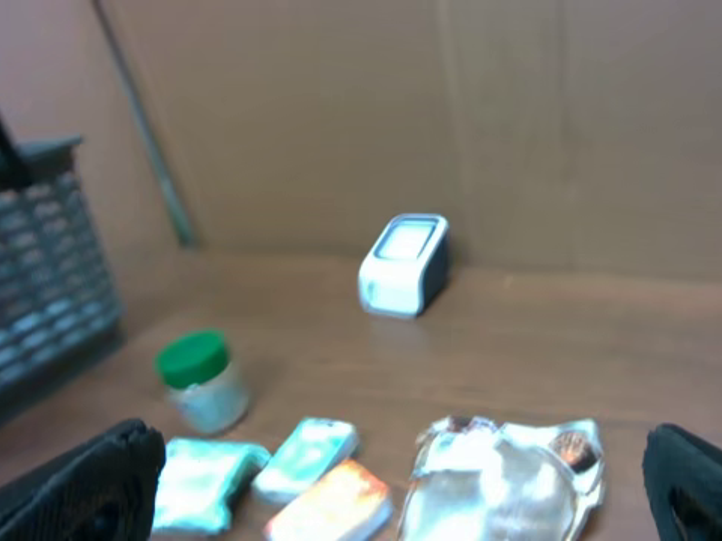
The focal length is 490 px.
If the screen darkens row by row starting at the top, which of the jar or the green packet located at (211, 468) goes dark first?
The jar
A puck slides from the jar horizontally toward the left border of the image. Will it go over the image's central vertical line?
No
Is it false that the green packet located at (211, 468) sits left of the photo's centre?
No
